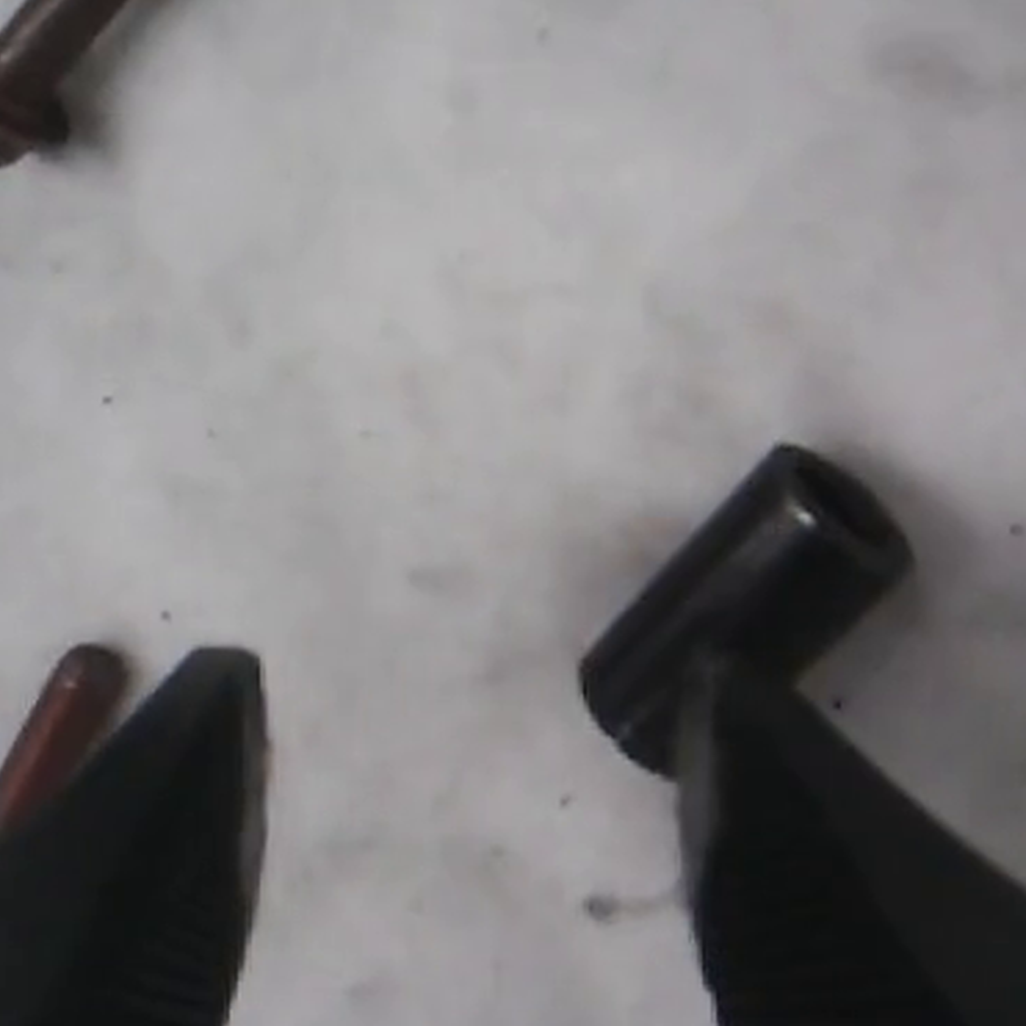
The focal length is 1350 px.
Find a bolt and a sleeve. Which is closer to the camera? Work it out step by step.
Bolt: pixel (42, 739), depth ≈ 19.6 cm
Sleeve: pixel (756, 584), depth ≈ 13.7 cm
Compare the depths: 13.7 < 19.6
Closer to the camera: sleeve
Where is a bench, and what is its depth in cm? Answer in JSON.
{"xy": [507, 300], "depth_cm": 16.4}
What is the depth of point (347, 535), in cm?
17.8
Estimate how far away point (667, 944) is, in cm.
16.1
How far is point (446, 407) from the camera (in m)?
0.169
